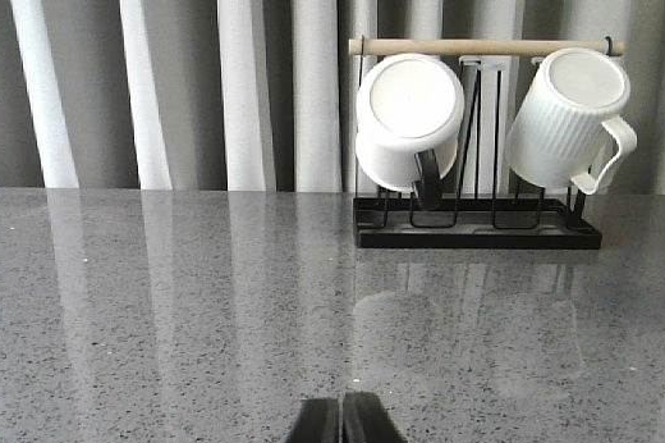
The cup seen at (x=578, y=92) — how wide is it in reality? No need to be exact. Reply in plain English.
My estimate is 99 mm.

Where along the depth axis is the black rack, counting from the camera? No need to be exact. Reply in plain English.
Estimated at 655 mm.

